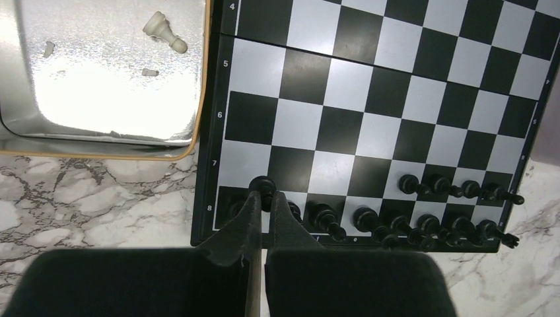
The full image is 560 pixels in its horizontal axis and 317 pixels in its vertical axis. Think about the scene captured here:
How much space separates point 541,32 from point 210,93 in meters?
0.260

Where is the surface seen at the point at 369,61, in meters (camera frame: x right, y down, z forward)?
(0.060, -0.069, 0.196)

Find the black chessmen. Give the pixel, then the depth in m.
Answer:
(363, 219), 0.218 m

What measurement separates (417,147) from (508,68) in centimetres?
9.8

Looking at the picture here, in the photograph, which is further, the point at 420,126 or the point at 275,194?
the point at 420,126

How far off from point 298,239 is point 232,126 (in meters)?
0.117

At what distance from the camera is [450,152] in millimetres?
229

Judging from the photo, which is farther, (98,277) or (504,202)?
(504,202)

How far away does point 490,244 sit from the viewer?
0.265 m

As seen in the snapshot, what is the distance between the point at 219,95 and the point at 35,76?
10.6 centimetres

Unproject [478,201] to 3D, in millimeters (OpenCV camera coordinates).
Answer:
(172, 34, 249)

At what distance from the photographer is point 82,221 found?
7.61 inches

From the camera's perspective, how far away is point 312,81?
0.625ft

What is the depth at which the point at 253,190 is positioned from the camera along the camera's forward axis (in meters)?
0.153

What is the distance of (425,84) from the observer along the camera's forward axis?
0.210 meters

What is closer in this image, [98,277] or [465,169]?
[98,277]

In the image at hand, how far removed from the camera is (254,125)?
18.9cm

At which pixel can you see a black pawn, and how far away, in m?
(263, 184), 0.153 m

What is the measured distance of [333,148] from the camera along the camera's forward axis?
205mm
